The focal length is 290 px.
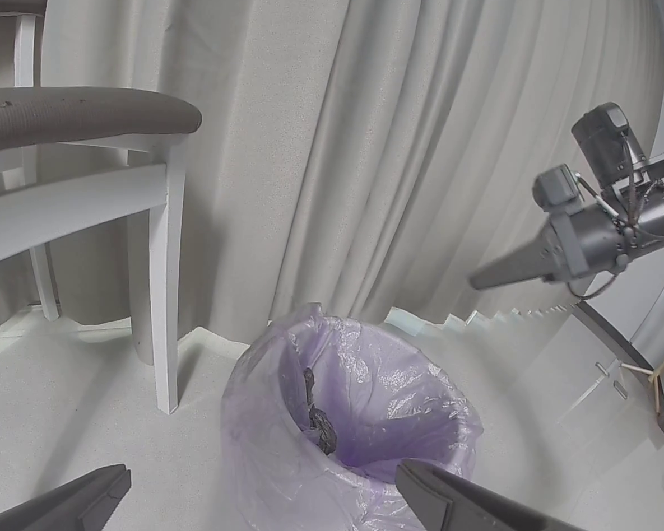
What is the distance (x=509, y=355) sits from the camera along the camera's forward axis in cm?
103.2

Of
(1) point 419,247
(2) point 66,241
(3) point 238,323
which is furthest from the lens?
(1) point 419,247

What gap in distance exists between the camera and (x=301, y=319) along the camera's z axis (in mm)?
343

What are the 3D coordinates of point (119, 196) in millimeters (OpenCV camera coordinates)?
(-161, -62, 189)

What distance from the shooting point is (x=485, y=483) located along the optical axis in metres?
0.490

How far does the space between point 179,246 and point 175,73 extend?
216 millimetres

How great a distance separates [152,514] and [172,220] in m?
0.378

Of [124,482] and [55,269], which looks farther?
[55,269]

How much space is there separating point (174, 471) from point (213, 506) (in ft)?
0.257

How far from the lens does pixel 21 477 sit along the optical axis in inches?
6.85

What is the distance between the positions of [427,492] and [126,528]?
16.01 inches

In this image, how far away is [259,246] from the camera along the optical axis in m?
0.492

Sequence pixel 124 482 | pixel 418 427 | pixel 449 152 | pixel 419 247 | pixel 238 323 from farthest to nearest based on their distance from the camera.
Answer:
pixel 419 247 → pixel 449 152 → pixel 238 323 → pixel 418 427 → pixel 124 482

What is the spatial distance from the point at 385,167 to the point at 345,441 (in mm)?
442

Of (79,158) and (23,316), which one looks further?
(23,316)

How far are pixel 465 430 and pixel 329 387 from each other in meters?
0.177

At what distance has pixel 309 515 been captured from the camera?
0.599 feet

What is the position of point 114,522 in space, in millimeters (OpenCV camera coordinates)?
(-262, 325, 205)

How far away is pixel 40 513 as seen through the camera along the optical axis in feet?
0.089

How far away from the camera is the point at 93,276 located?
41.9 centimetres

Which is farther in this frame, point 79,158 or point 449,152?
point 449,152

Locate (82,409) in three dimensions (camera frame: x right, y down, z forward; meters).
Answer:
(-0.397, 0.223, 0.315)

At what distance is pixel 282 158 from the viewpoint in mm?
438
